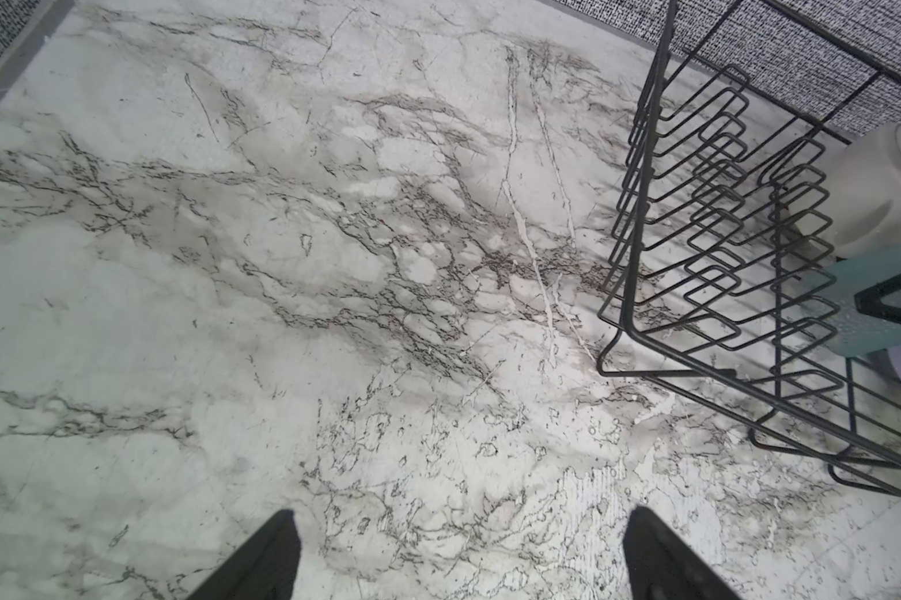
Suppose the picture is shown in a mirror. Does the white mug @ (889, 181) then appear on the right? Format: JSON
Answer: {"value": "no"}
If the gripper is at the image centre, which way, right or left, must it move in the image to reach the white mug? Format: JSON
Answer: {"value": "right"}
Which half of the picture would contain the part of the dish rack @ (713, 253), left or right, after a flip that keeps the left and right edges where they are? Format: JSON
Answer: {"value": "right"}
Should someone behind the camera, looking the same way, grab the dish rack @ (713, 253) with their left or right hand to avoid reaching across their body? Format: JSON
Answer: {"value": "right"}
